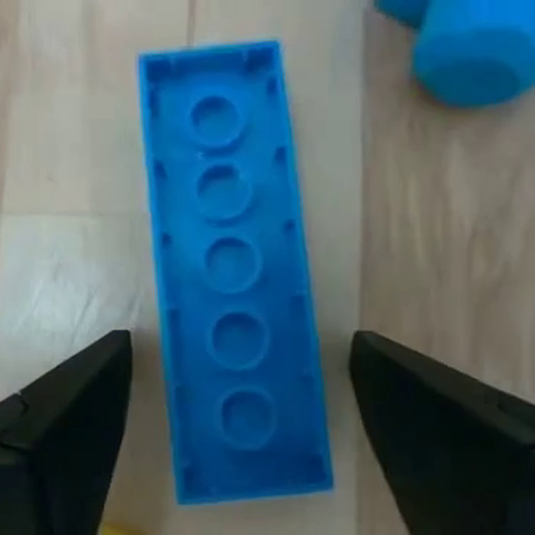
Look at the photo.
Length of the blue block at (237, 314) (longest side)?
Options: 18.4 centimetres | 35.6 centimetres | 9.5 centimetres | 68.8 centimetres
9.5 centimetres
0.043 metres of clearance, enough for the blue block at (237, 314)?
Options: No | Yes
Yes
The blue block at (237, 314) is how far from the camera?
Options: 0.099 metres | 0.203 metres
0.099 metres
